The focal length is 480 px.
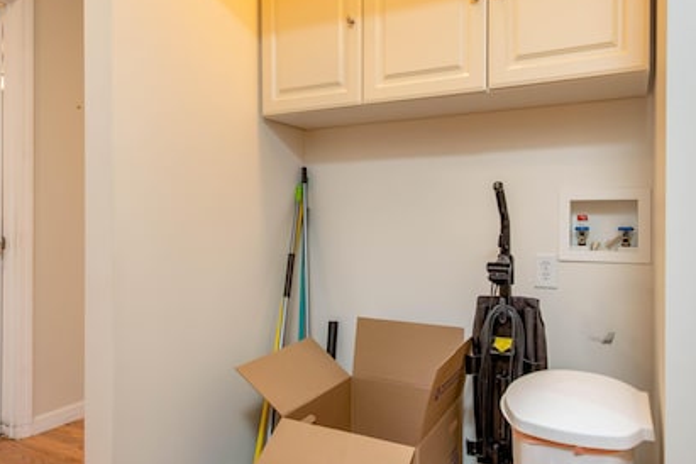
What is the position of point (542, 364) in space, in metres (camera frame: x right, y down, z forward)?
(0.66, 0.45, 1.58)

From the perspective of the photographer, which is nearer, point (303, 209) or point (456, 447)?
point (456, 447)

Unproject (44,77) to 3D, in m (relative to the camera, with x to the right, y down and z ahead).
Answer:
(-1.56, -0.81, 2.65)

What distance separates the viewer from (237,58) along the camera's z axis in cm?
198

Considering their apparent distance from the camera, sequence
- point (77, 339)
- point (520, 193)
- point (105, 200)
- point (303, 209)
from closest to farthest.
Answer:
point (105, 200)
point (520, 193)
point (303, 209)
point (77, 339)

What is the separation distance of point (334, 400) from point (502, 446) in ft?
2.09

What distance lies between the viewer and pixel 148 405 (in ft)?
5.43

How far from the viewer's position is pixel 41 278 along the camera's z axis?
8.70 feet

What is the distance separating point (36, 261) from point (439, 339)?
2121mm

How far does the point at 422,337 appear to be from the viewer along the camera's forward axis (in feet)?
6.02

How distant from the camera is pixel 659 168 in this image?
115cm

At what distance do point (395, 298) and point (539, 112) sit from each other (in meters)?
0.99

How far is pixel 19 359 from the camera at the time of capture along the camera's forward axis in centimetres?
259

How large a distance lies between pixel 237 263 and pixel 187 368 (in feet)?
1.44

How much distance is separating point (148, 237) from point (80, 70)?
1.69 metres

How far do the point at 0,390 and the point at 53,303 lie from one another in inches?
18.7

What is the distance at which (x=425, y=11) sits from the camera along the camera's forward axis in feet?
5.57

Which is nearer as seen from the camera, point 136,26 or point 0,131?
point 136,26

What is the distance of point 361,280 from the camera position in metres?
2.23

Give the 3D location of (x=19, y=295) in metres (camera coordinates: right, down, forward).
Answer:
(-1.64, 0.32, 2.59)

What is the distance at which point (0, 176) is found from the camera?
258cm

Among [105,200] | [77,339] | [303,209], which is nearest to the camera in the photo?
[105,200]
